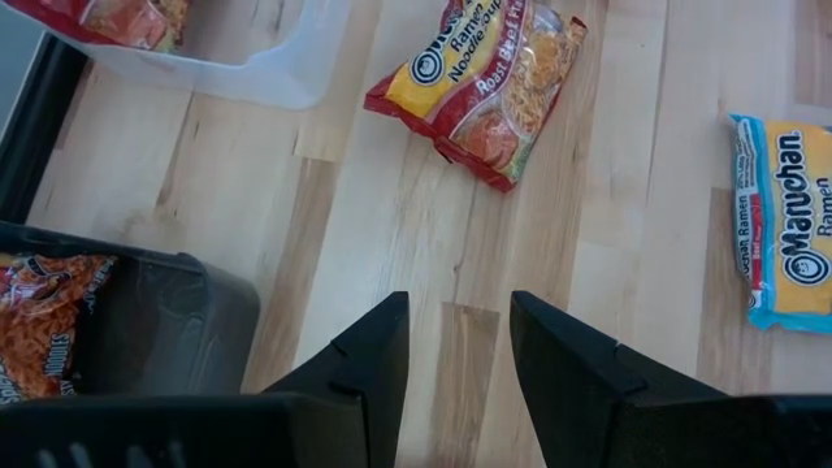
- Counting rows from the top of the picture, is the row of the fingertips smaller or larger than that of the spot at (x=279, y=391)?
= smaller
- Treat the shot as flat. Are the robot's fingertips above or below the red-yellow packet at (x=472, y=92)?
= below
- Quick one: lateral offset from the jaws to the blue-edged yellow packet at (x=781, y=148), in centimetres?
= 22.4 right
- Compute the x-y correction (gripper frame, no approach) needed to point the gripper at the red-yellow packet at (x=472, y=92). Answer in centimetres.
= 2.4 right / 5.1 up
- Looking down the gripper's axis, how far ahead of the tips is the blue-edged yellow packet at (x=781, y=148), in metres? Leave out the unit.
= 0.177
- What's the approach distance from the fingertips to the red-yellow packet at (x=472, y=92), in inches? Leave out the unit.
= 7.5
